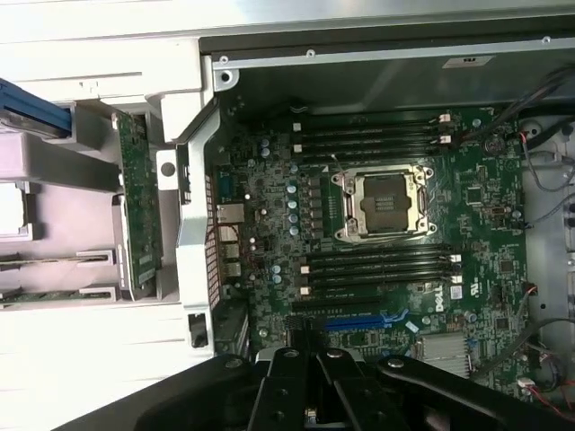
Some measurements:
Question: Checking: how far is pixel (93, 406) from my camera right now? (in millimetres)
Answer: 374 millimetres

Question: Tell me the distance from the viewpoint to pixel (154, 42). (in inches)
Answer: 8.0 inches

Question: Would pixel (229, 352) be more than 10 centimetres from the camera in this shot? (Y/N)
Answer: Y

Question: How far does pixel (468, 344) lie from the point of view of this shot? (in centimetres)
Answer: 35.7 centimetres

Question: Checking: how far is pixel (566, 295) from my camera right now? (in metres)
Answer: 0.361 metres

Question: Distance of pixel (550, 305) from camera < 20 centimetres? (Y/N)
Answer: N

